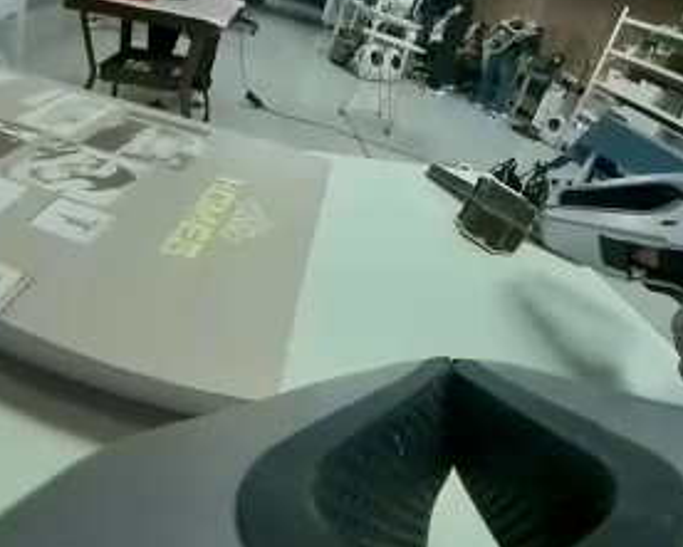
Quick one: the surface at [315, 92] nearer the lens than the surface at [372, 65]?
Yes.
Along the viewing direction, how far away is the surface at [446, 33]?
3.48 m.
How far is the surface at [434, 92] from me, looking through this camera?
4.06 m.
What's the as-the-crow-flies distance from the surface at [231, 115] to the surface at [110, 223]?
2.29 m.
